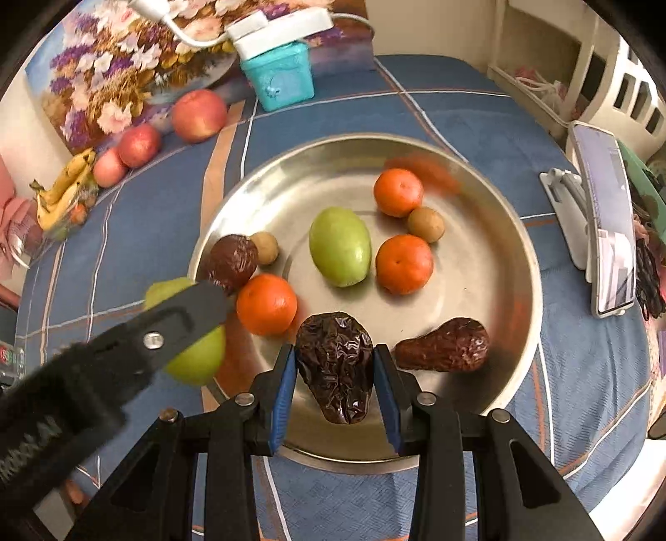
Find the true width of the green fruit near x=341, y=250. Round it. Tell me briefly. Width-wise, the green fruit near x=341, y=250 comes in at 4 cm.
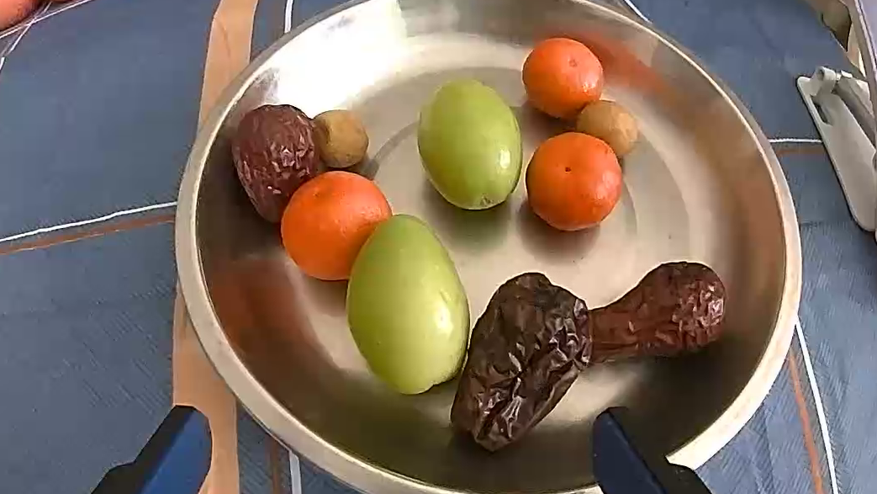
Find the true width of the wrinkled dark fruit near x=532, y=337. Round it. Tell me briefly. Width-wise, the wrinkled dark fruit near x=532, y=337 comes in at 3 cm.
